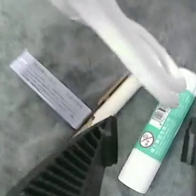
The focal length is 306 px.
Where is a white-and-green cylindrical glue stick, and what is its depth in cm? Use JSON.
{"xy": [158, 131], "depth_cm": 18.6}
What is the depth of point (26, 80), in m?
0.198
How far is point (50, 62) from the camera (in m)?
0.215
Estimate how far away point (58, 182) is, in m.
0.094
